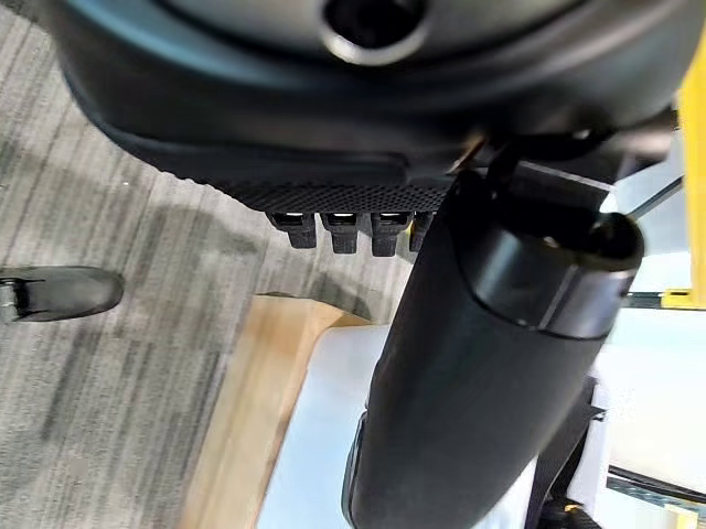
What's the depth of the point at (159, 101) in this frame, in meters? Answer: 0.049 m.
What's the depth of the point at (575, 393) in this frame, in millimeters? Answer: 78 mm.
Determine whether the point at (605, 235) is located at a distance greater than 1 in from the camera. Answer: Yes.
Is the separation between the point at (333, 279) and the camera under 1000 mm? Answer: Yes.
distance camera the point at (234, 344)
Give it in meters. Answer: 0.575 m.
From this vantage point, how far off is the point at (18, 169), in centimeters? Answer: 42.4 cm.
